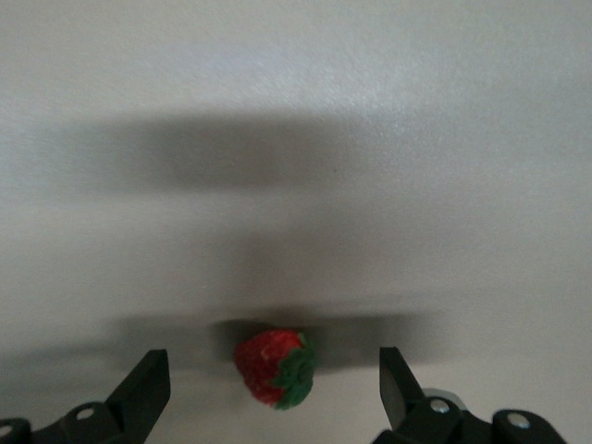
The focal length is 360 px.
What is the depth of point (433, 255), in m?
0.15
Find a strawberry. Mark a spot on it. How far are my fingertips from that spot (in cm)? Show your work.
Where the fingertips would meet: at (274, 353), depth ≈ 16.4 cm
Strawberry: at (276, 361), depth ≈ 14.7 cm
Ahead = object depth - fingertip depth = 14.7 - 16.4 = -1.7 cm
Right of the fingertips ≈ 0.2 cm
Down from the fingertips ≈ -0.3 cm
Straight-line distance = sqrt(ahead^2 + right^2 + down^2) = sqrt((-1.7)^2 + 0.2^2 + (-0.3)^2) = 1.7 cm
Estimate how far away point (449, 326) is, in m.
0.16
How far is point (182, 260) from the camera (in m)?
0.15
